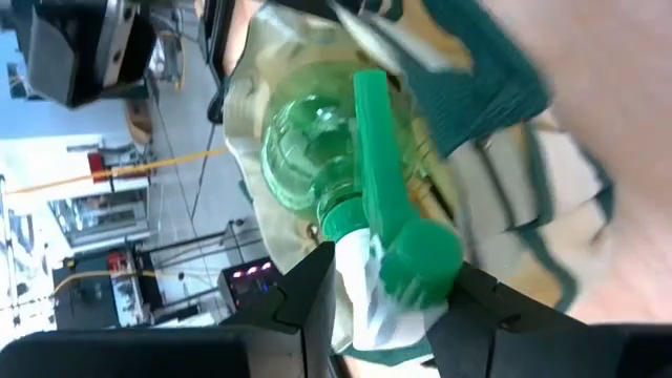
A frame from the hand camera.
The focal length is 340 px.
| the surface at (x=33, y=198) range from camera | 4295 millimeters |
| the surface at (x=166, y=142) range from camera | 5414 millimeters |
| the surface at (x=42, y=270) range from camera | 3999 millimeters |
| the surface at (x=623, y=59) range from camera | 165 millimeters |
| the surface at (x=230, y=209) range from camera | 3563 millimeters |
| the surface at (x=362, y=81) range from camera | 106 millimeters |
